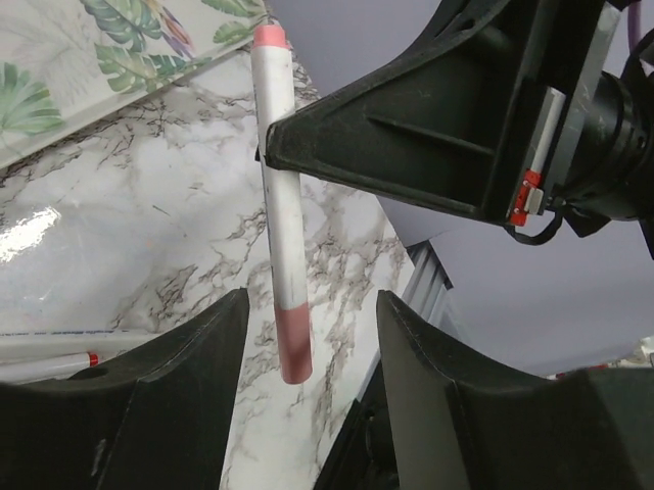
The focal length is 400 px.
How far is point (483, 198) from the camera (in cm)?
14.4
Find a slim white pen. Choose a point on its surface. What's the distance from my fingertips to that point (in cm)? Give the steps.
Where the fingertips would meet: at (312, 300), depth ≈ 14.9 cm
Slim white pen: at (271, 53), depth ≈ 12.0 cm
Forward = object depth - fingertip depth = 12.0 - 14.9 = -2.9 cm
Right of the fingertips ≈ -1.1 cm
Down from the fingertips ≈ -7.8 cm
Distance = √(forward² + right² + down²) = √((-2.9)² + (-1.1)² + (-7.8)²) = 8.4 cm
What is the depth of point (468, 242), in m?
0.598
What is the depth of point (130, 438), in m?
0.061
